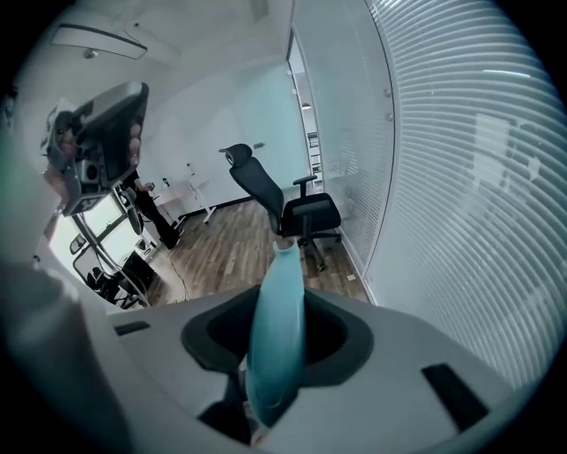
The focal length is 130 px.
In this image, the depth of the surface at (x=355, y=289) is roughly 0.94 m.
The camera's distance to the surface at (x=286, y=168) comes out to 2.50 m.
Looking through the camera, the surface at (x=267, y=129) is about 2.08 m away.
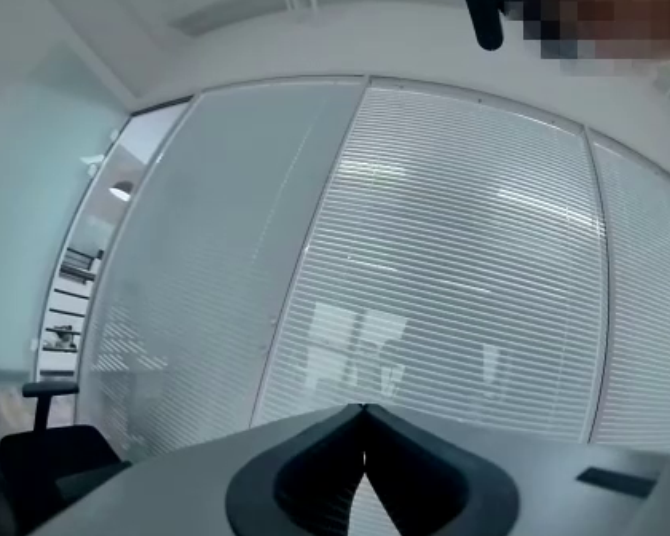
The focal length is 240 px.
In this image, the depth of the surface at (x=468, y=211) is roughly 0.76 m.
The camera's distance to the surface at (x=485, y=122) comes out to 0.87 m.
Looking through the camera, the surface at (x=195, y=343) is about 0.81 m away.
